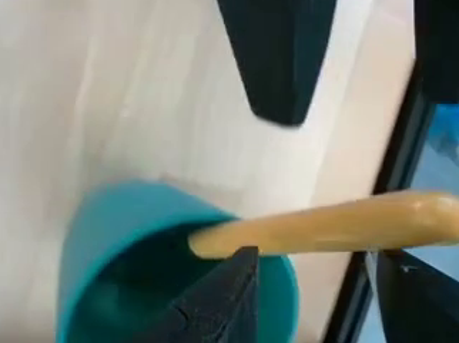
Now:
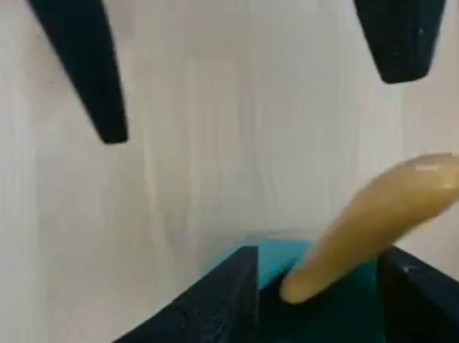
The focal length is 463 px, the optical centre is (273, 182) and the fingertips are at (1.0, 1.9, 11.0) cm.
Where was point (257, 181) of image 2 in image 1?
[189, 126]
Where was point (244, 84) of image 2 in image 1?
[208, 29]
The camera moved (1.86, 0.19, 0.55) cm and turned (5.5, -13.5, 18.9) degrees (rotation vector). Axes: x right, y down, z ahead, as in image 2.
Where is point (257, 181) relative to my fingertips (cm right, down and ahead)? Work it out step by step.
Match in image 1: (189, 126)
Lens distortion: small
With the camera's turn undone = (189, 126) rotated by (-5.5, 13.5, -18.9) degrees = (291, 183)
Parallax in x = 291 - 257 = 34 px
Pixels from centre = 291 - 273 = 18 px
Depth = (focal length * move right - pixels from centre * move ahead) / parallax = (463 * 1.86 - 18 * 0.55) / 34 = (861.18 - 9.9) / 34 = 851.28 / 34 = 25.0 cm
Right of the camera = (x - centre x) * depth / focal length = (257 - 273) * 25.0 / 463 = -0.9 cm
Down from the camera = (y - centre y) * depth / focal length = (181 - 182) * 25.0 / 463 = -0.1 cm
From the fingertips = (right, down, depth) - fingertips = (-0.9, -0.1, 25.0) - (1.0, 1.9, 11.0) = (-1.9, -2.0, 14.0) cm
Is that point where the fingertips would close? no
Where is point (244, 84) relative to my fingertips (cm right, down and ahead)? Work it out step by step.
Match in image 1: (208, 29)
Lens distortion: small
With the camera's turn undone = (208, 29) rotated by (-5.5, 13.5, -18.9) degrees = (279, 89)
Parallax in x = 279 - 244 = 35 px
Pixels from centre = 279 - 273 = 6 px
Depth = (focal length * move right - pixels from centre * move ahead) / parallax = (463 * 1.86 - 6 * 0.55) / 35 = (861.18 - 3.3) / 35 = 857.88 / 35 = 24.5 cm
Right of the camera = (x - centre x) * depth / focal length = (244 - 273) * 24.5 / 463 = -1.5 cm
Down from the camera = (y - centre y) * depth / focal length = (84 - 182) * 24.5 / 463 = -5.2 cm
From the fingertips = (right, down, depth) - fingertips = (-1.5, -5.2, 24.5) - (1.0, 1.9, 11.0) = (-2.5, -7.1, 13.5) cm
Is that point where the fingertips would close? no
